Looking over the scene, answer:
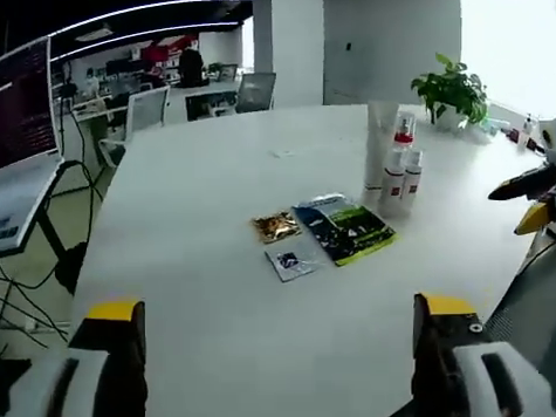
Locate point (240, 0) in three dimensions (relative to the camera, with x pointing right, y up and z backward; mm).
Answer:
(-802, 4243, -3715)

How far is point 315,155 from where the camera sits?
0.636 meters

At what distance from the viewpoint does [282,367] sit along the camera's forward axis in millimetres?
203

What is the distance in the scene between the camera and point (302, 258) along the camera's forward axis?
330mm

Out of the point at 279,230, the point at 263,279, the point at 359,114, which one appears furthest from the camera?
the point at 359,114

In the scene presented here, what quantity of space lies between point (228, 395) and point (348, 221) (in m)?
0.302

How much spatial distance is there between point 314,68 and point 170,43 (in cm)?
262.1

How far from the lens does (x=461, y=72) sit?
0.790 m

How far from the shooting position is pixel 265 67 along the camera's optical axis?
2734mm

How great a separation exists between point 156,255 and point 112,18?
527.1 centimetres

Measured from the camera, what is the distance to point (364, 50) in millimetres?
2687

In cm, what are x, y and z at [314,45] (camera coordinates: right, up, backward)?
(45.7, 204.1, -259.5)

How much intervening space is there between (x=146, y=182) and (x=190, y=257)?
0.308 meters

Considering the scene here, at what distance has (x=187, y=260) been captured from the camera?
1.072 feet

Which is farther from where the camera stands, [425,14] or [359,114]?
[425,14]

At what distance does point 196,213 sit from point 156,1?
4836 mm

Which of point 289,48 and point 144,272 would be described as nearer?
point 144,272

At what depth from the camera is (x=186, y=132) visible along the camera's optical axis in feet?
2.867

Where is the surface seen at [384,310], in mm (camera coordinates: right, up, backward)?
(120, -119, -247)

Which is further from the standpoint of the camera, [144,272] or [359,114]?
[359,114]

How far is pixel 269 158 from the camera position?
2.031 ft

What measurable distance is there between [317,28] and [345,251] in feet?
10.452

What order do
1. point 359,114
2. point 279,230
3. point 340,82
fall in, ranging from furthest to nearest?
point 340,82
point 359,114
point 279,230
